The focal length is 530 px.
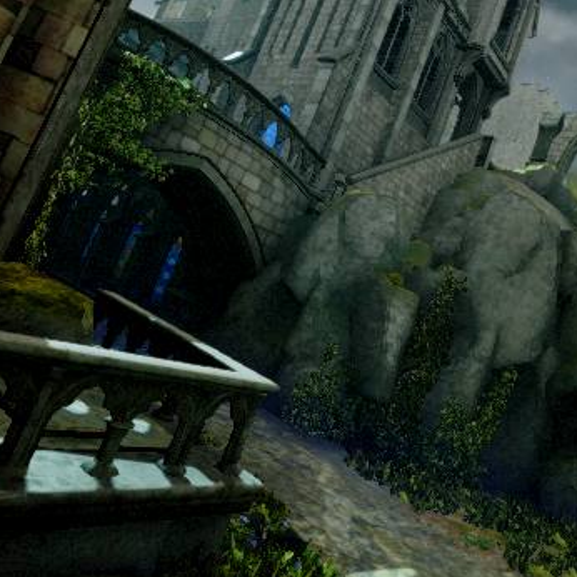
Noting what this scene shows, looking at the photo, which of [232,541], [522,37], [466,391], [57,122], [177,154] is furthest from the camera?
[522,37]

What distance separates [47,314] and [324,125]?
15780 mm

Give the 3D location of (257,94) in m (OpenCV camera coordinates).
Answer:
(-0.84, -5.45, 14.39)

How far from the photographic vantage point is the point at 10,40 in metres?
7.34

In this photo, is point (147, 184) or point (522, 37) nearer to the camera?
point (147, 184)

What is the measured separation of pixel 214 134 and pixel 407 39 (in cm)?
1379

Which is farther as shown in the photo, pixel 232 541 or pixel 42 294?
pixel 42 294

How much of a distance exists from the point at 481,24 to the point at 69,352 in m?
27.1

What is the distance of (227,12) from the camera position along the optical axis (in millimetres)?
34666

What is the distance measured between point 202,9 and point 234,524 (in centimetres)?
4104

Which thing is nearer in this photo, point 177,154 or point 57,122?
point 57,122

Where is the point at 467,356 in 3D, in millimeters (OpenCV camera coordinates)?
(4908, 1758, 14442)

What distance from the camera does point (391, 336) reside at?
556 inches

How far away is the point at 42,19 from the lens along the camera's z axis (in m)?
7.36

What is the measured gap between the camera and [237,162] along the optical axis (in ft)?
47.4

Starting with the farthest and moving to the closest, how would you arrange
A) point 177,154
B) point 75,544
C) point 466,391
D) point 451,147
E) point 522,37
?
point 522,37, point 451,147, point 466,391, point 177,154, point 75,544

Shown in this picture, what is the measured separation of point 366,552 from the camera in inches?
335

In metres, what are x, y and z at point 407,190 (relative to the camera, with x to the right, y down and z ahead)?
(4.90, -4.04, 21.00)

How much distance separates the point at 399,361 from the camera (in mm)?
14368

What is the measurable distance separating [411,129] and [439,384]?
13831 millimetres

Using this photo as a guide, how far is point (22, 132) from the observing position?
290 inches

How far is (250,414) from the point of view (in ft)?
18.8

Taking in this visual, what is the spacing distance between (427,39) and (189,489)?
23003mm
